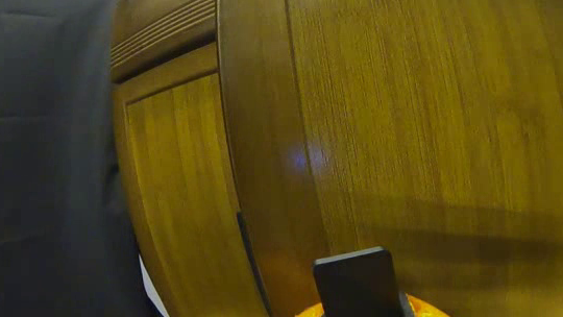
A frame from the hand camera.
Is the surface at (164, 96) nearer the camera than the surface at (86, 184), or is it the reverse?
The surface at (164, 96)
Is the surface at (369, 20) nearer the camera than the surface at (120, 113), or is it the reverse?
The surface at (369, 20)
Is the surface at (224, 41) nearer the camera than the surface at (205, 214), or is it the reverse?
The surface at (224, 41)
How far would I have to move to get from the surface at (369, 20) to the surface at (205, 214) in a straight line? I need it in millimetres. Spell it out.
Two hundred eighty-seven millimetres
